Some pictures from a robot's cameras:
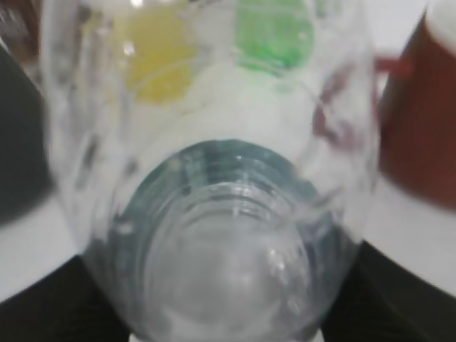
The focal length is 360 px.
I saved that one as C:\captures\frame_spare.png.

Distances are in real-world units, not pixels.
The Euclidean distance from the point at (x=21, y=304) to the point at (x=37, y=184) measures 16 centimeters.
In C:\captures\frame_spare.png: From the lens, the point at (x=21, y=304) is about 7 centimeters away.
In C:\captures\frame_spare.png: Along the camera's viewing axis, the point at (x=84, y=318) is 7 centimeters out.
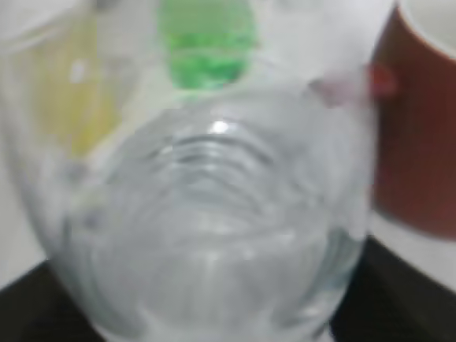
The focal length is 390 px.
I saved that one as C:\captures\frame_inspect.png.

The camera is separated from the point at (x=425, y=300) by 7 centimeters.
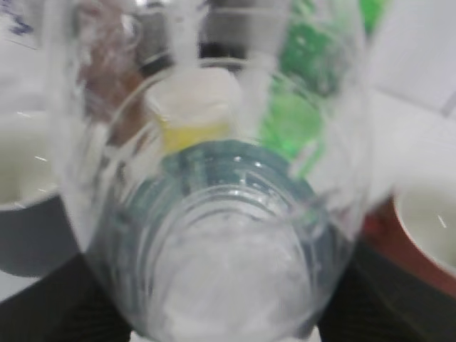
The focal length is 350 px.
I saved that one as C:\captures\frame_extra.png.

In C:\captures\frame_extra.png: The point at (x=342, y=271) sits 9 centimeters from the camera.
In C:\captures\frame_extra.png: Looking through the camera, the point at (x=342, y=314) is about 9 centimeters away.
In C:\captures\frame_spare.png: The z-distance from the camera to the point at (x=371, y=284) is 7 centimeters.
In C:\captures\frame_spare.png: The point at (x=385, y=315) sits 7 centimeters from the camera.
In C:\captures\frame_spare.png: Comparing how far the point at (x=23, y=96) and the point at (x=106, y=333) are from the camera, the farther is the point at (x=23, y=96).
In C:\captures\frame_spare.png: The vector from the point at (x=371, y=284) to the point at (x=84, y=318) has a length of 6 centimeters.
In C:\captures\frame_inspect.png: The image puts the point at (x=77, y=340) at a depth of 8 centimeters.
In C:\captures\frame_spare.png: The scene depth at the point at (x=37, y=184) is 21 centimeters.
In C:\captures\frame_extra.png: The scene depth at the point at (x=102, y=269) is 8 centimeters.
